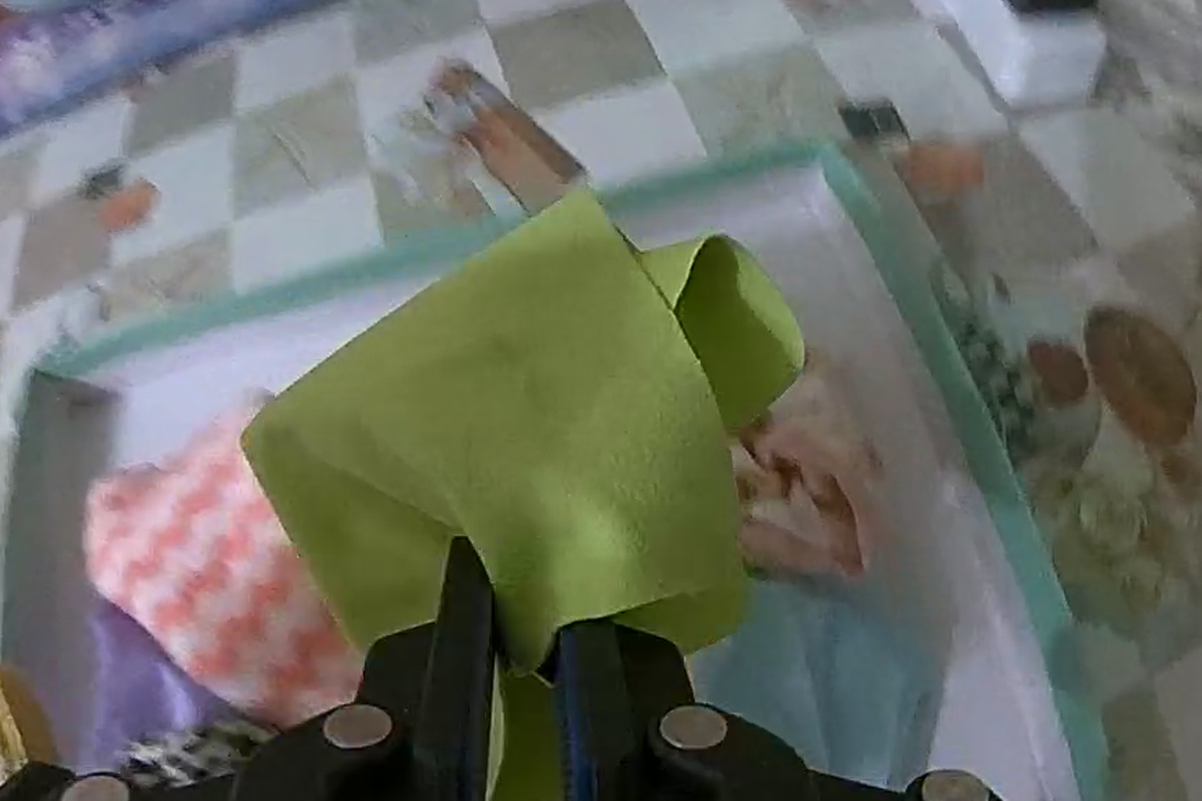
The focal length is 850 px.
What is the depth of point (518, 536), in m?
0.115
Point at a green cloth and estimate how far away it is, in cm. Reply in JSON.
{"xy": [539, 444], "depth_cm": 12.1}
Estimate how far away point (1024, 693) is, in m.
0.178
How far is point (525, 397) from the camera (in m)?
0.127
